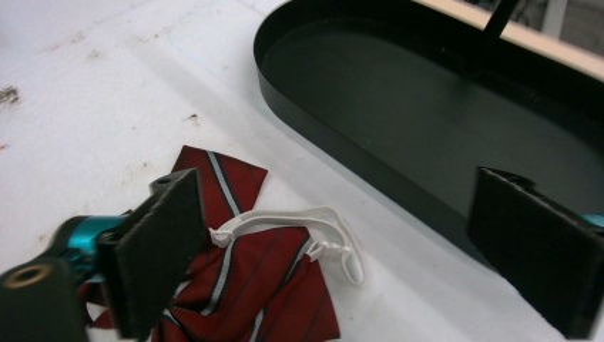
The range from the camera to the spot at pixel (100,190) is 0.202 m.
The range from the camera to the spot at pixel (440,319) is 0.159 m.
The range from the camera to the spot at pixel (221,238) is 0.164 m.
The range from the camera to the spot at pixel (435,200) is 0.164 m.
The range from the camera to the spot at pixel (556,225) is 0.070 m.
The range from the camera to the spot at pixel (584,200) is 0.194 m.
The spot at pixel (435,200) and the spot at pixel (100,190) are 0.206 m apart.
